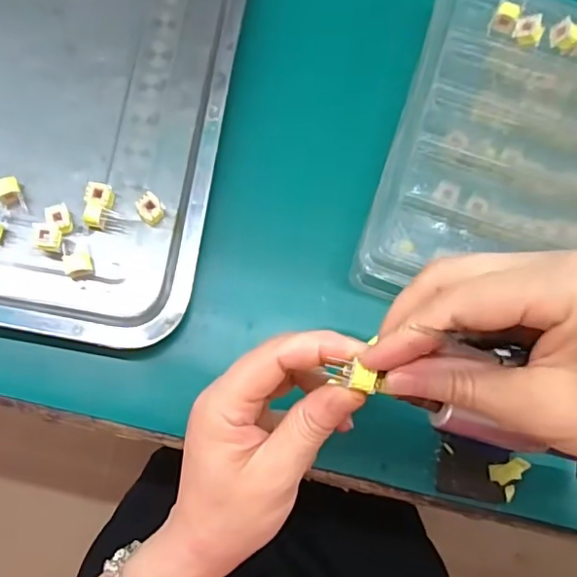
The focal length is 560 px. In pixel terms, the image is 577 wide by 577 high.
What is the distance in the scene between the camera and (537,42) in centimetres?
37.7

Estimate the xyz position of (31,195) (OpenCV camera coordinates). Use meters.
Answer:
(-0.171, -0.061, 0.354)

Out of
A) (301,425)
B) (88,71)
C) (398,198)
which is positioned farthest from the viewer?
(88,71)

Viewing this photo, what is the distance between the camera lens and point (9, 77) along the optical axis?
372 millimetres

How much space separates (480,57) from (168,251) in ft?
0.764

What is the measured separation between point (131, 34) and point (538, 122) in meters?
0.282

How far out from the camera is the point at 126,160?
37.0cm

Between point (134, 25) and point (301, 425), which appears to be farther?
point (134, 25)

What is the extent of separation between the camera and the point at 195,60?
39.2 centimetres

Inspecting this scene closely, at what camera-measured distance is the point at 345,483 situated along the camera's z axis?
35.4 cm

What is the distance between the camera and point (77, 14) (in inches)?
15.45

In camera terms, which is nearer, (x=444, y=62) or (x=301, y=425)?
(x=301, y=425)

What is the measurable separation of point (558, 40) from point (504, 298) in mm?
253

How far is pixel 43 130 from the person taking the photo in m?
0.366

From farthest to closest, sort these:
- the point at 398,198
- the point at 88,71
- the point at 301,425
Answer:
1. the point at 88,71
2. the point at 398,198
3. the point at 301,425

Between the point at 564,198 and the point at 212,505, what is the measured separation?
298 mm

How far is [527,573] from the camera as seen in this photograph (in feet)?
3.660

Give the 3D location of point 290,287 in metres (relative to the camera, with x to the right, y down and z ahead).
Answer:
(-0.002, 0.000, 0.374)

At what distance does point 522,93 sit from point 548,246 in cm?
10.4

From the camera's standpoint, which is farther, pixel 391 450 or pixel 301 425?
pixel 391 450

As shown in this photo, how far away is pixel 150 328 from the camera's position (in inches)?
12.92

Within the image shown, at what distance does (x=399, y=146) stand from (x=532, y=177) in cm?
9.4

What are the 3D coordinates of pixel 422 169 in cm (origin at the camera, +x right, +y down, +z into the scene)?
(7.9, -7.2, 36.4)
